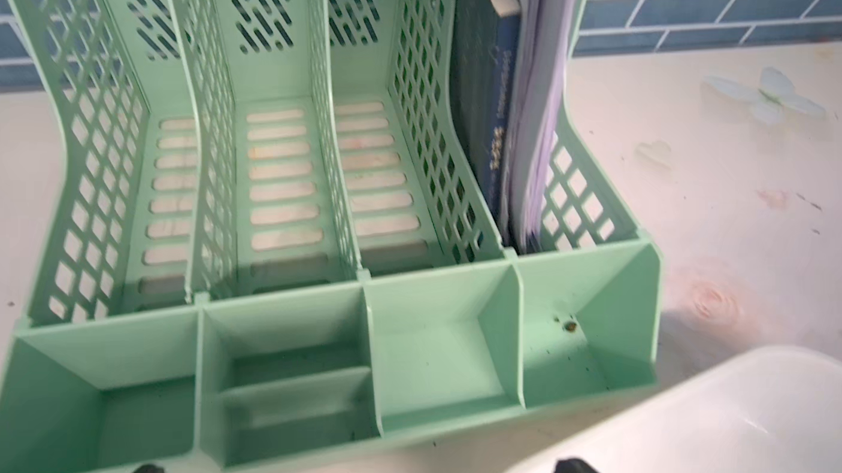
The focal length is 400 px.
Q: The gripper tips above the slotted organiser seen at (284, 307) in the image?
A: No.
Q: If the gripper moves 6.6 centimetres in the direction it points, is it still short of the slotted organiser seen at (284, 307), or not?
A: yes
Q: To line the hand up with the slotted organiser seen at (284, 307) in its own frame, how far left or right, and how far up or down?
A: It's 3.9 centimetres left and 3.4 centimetres down in the gripper's frame.
